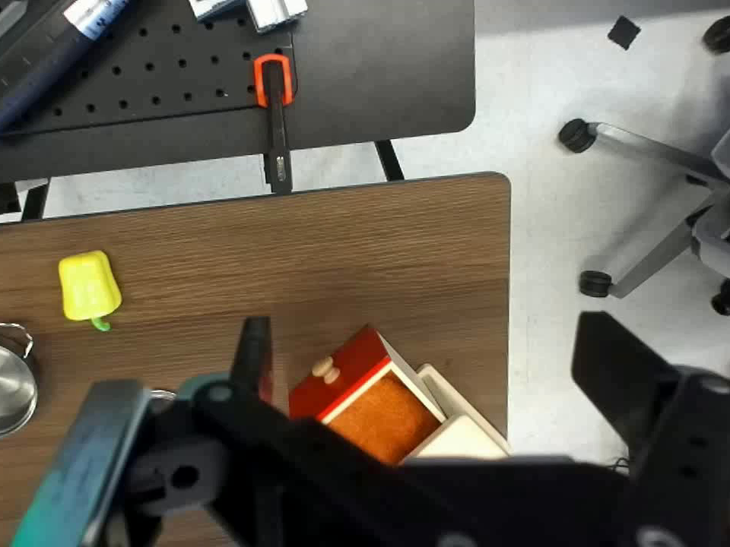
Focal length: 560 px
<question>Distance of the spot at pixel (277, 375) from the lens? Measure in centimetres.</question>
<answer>The depth is 56.9 centimetres.</answer>
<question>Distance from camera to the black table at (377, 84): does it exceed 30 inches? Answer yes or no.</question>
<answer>no</answer>
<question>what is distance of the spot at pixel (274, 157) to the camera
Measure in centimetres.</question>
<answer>Roughly 49.1 centimetres from the viewpoint.</answer>
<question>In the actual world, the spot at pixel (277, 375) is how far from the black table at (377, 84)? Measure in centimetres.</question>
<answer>I'd say 30.1 centimetres.</answer>
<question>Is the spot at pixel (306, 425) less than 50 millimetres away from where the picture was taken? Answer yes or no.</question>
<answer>no</answer>
